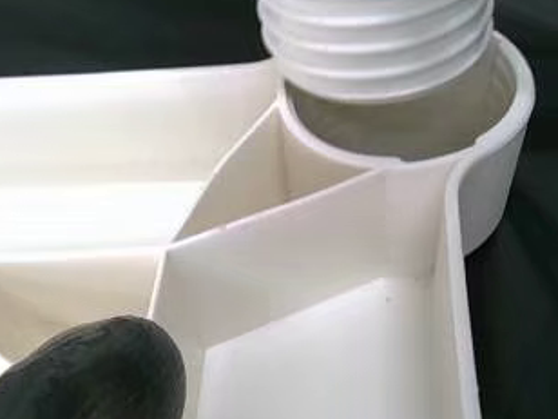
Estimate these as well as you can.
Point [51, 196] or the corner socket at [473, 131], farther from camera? point [51, 196]
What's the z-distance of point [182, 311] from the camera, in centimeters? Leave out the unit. 16.5
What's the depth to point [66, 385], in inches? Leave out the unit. 2.9
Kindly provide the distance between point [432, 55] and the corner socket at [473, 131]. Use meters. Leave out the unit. 0.028
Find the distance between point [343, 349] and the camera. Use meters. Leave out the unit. 0.177
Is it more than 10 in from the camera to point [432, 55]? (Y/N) N
